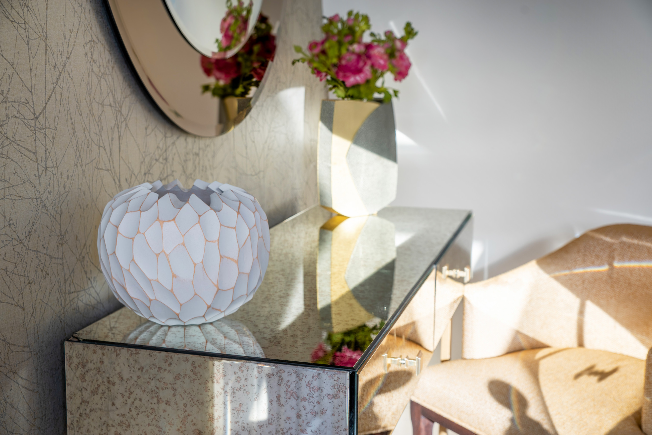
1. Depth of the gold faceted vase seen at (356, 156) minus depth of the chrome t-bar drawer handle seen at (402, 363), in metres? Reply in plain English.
Around 0.64m, I think.
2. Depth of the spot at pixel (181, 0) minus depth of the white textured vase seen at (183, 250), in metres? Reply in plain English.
Around 0.28m, I think.
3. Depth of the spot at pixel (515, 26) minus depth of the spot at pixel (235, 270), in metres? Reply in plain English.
Around 1.18m, I think.
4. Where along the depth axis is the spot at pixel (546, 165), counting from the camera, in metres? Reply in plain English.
Roughly 2.22m.
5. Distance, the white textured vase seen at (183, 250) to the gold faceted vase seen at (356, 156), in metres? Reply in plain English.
My estimate is 0.89m.
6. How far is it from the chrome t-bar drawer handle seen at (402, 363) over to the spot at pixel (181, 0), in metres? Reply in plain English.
Roughly 0.74m.
